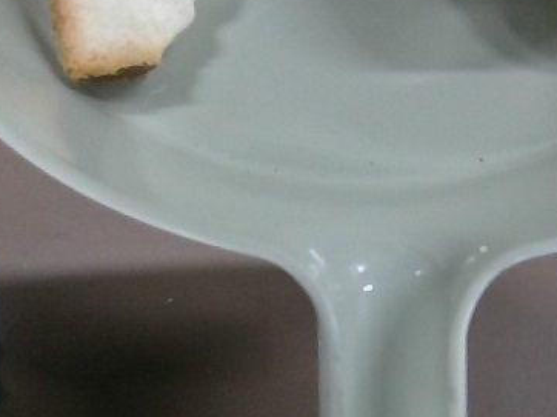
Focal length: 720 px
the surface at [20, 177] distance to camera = 22 centimetres
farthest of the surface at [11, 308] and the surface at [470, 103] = the surface at [11, 308]
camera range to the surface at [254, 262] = 23 centimetres
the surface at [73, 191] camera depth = 22 centimetres
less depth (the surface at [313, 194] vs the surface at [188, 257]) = the surface at [313, 194]
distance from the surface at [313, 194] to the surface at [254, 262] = 6 centimetres
